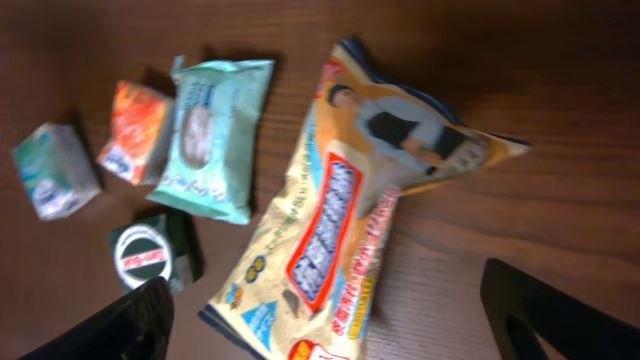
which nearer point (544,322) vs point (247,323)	Point (544,322)
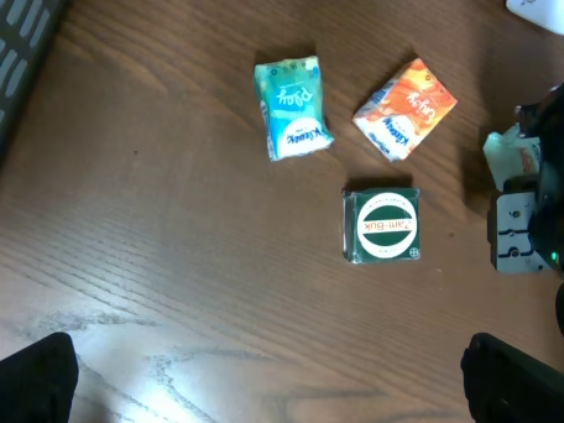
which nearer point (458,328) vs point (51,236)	Point (51,236)
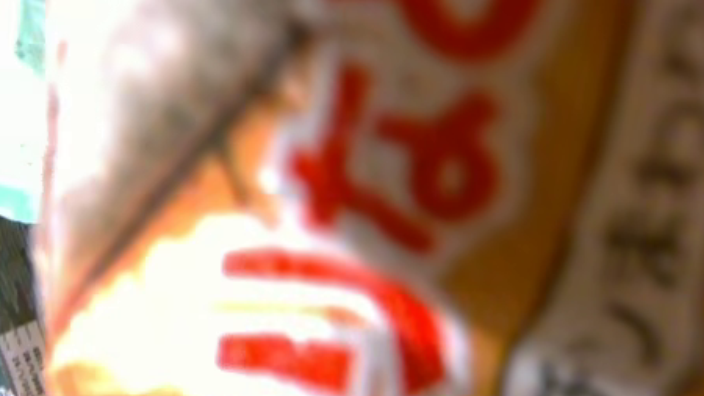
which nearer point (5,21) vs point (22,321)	Point (5,21)
